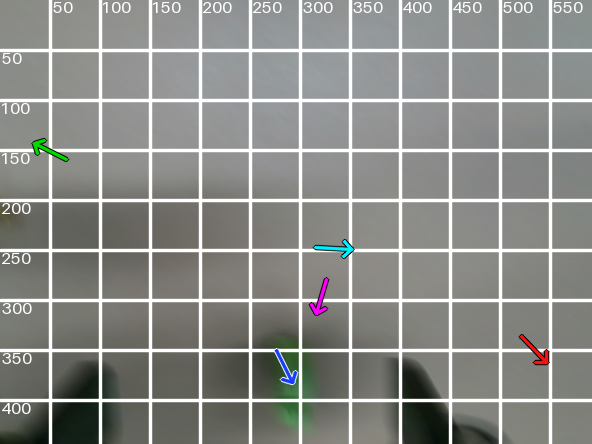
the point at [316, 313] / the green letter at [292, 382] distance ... 3.5 centimetres
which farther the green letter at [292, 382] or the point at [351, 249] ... The point at [351, 249]
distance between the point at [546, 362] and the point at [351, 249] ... 10.0 centimetres
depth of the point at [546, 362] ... 21.2 centimetres
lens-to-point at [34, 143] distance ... 16.1 centimetres
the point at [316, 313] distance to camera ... 19.0 centimetres
